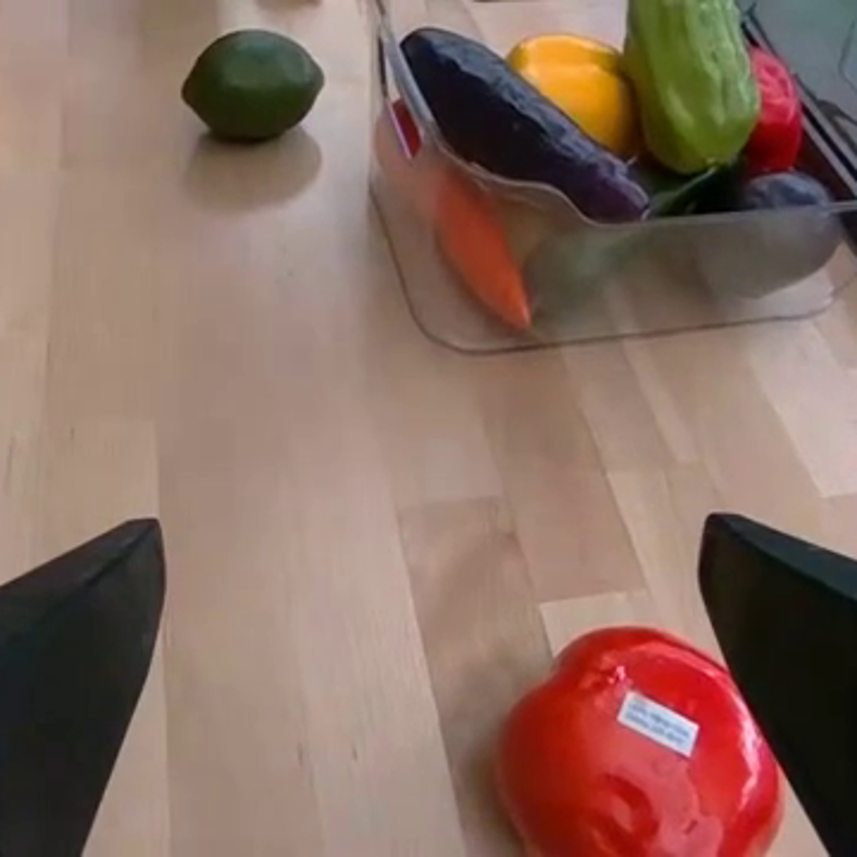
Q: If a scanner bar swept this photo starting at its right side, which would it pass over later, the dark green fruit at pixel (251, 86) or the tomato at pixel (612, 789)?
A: the dark green fruit
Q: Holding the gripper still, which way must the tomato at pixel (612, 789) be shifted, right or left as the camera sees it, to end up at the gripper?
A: left
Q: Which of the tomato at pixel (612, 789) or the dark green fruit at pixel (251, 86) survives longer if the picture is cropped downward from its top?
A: the tomato
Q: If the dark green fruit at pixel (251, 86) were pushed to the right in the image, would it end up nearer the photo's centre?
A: yes
